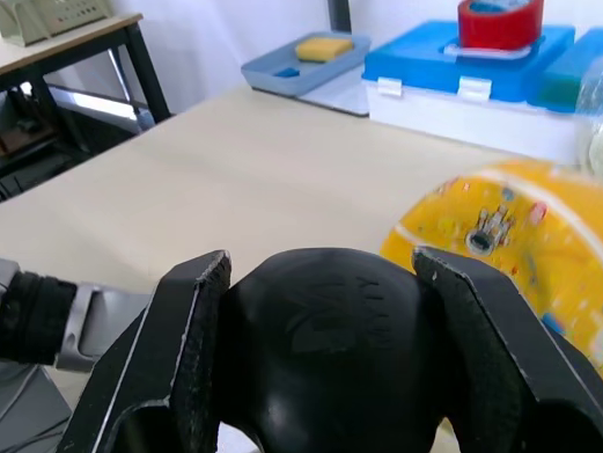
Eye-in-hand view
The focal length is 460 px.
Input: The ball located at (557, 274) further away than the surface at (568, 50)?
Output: No.
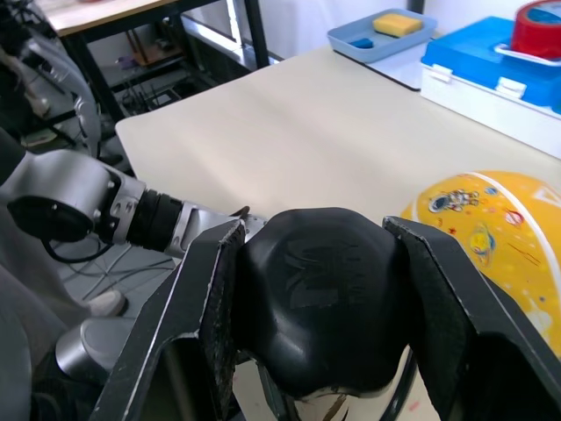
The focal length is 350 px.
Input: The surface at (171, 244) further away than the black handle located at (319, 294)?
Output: Yes.
